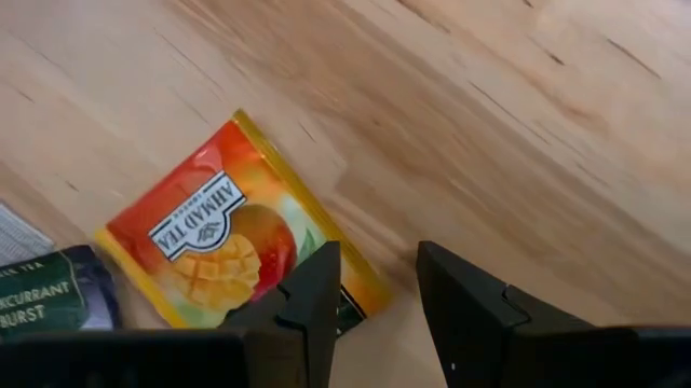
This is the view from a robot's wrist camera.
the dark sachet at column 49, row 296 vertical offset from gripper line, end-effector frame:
down 1.9 centimeters
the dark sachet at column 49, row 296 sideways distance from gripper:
left 11.4 centimeters
